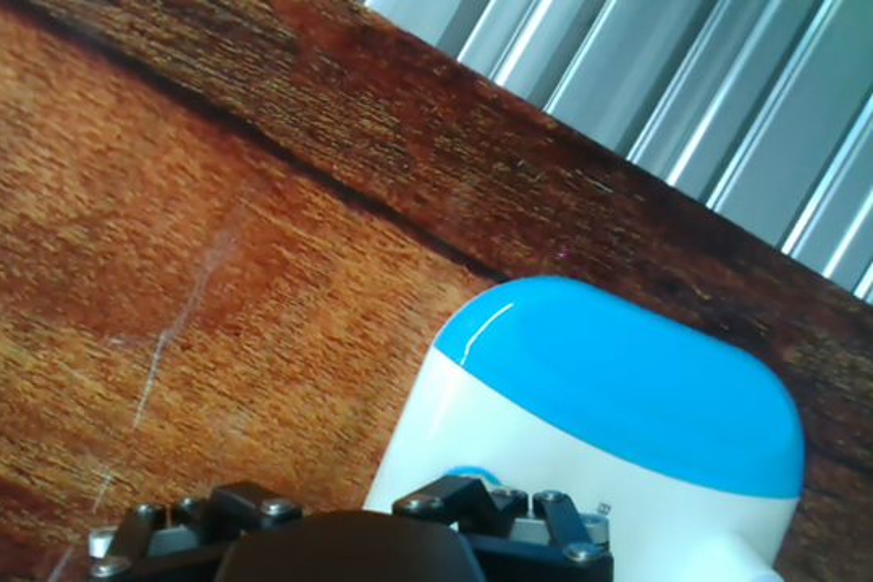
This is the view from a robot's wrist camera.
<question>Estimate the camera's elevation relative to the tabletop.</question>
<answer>It's 274 mm up.</answer>
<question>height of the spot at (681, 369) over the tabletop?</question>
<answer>Its height is 24 mm.</answer>
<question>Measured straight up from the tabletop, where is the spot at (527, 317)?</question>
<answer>It's 22 mm up.</answer>
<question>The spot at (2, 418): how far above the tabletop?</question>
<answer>It's 0 mm up.</answer>
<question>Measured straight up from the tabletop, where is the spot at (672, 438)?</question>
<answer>Its height is 30 mm.</answer>
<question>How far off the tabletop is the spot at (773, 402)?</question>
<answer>It's 23 mm up.</answer>
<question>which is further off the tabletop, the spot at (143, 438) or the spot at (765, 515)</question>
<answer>The spot at (765, 515) is higher.</answer>
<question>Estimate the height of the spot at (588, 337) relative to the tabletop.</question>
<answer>It's 23 mm up.</answer>
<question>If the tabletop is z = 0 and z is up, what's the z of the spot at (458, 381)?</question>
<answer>Its height is 25 mm.</answer>
